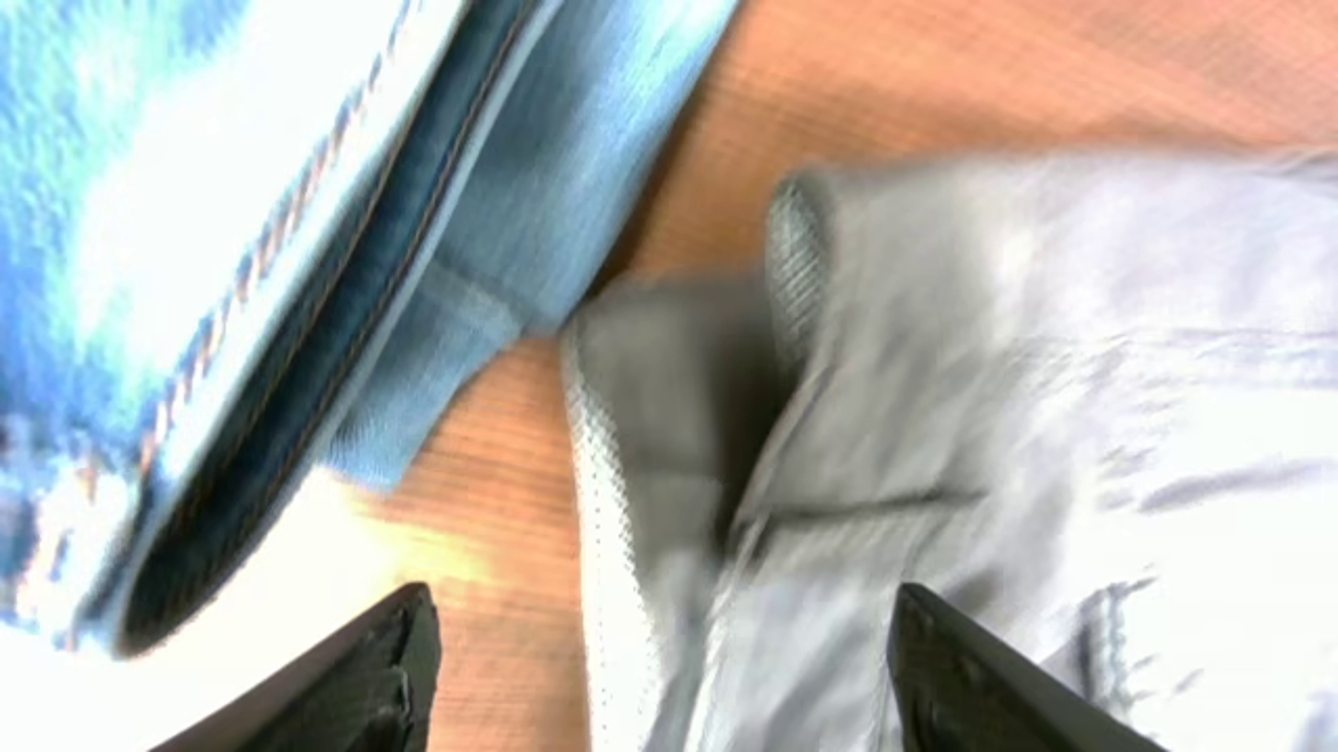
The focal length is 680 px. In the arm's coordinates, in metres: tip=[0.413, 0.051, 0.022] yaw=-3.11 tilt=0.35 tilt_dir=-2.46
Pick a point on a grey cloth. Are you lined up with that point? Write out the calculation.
Grey cloth: pixel (1000, 410)
Going straight down, the gripper lands at: (613, 515)
Offset right in the picture ≈ 0.085 m
Offset up in the picture ≈ 0.014 m
Picture right, in the arm's axes = (cos(yaw), sin(yaw)) = (cos(-3.11), sin(-3.11)) = (-1.000, -0.032)
Picture up, in the arm's axes = (-sin(yaw), cos(yaw)) = (0.032, -1.000)
Move = offset right · picture right + offset up · picture up = 0.085 · (-1.000, -0.032) + 0.014 · (0.032, -1.000) = (-0.085, -0.017) m
Goal = tip + move = (0.413, 0.051) + (-0.085, -0.017) = (0.328, 0.034) m
Length of the move = √((-0.085)² + (-0.017)²) = 0.087 m
Lined up (within 0.02 m)? 0.087 ≥ 0.02, so no
